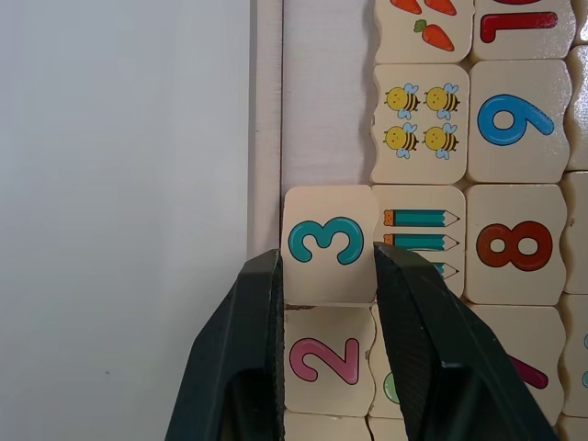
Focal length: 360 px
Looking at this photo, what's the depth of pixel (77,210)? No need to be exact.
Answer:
5 in
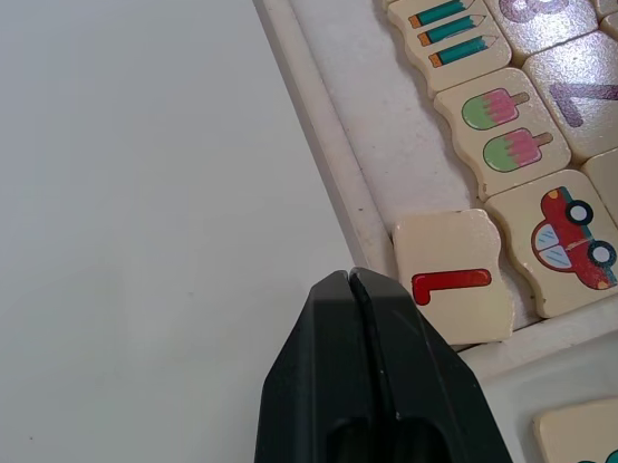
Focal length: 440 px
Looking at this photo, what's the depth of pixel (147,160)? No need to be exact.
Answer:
6 in
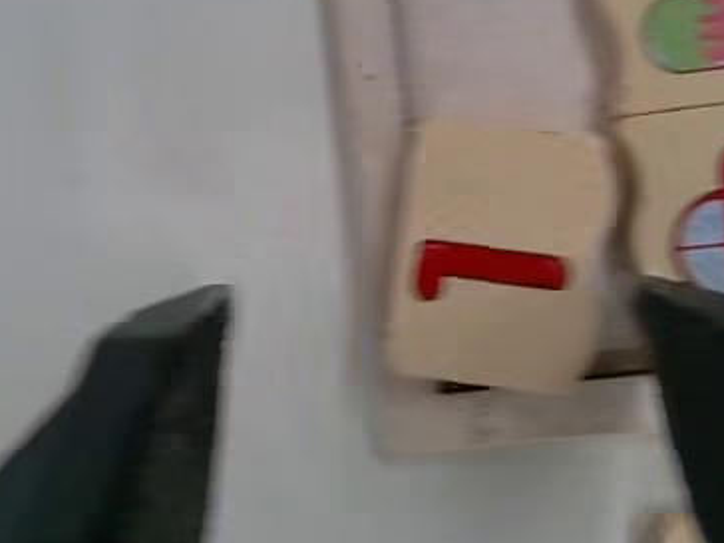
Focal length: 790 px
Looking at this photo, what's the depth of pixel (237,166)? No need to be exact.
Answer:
5 in
